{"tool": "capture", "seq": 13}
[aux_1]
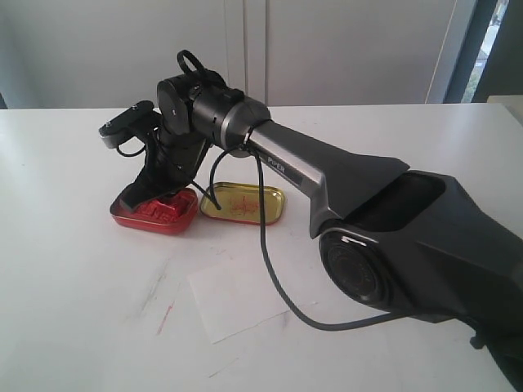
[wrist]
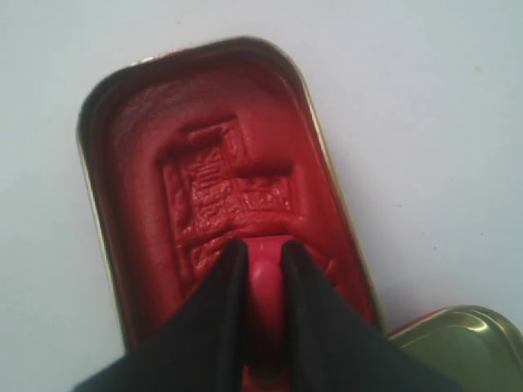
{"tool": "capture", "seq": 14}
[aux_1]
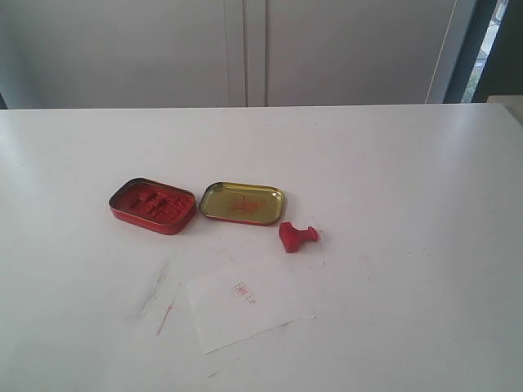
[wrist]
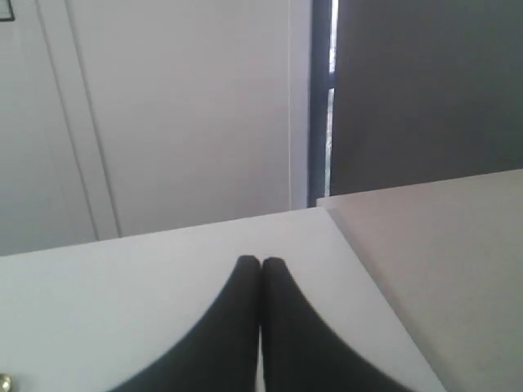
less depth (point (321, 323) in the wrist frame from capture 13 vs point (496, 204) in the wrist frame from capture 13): Point (321, 323) in the wrist frame from capture 13.
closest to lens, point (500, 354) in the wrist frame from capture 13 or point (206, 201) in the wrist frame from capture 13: Point (206, 201) in the wrist frame from capture 13.
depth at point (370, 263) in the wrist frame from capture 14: 67.8 cm.
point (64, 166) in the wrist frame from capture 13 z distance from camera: 15.9 cm.
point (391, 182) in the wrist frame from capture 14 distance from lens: 108.7 cm.
